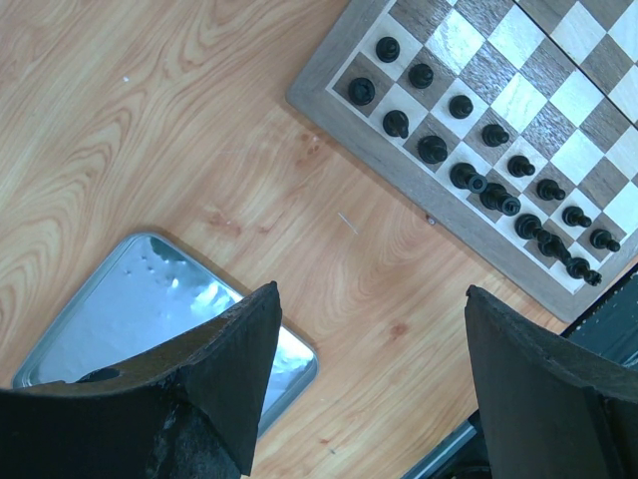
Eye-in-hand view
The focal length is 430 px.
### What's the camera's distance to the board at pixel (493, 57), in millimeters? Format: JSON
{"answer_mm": 291}

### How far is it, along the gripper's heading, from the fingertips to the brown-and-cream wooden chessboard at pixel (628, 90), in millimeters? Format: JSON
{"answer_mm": 198}

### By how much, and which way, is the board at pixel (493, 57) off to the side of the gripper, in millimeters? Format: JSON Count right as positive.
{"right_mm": 80}

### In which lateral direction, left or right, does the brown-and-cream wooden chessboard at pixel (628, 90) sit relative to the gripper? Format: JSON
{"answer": "right"}

